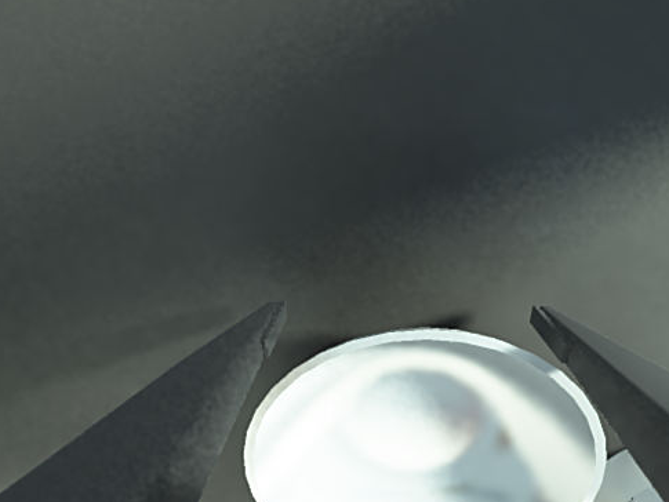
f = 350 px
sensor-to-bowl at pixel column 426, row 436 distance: 5.2 inches
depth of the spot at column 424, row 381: 4.8 inches
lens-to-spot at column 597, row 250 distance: 4.0 inches
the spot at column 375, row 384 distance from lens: 4.9 inches
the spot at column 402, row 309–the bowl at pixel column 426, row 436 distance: 2.2 inches
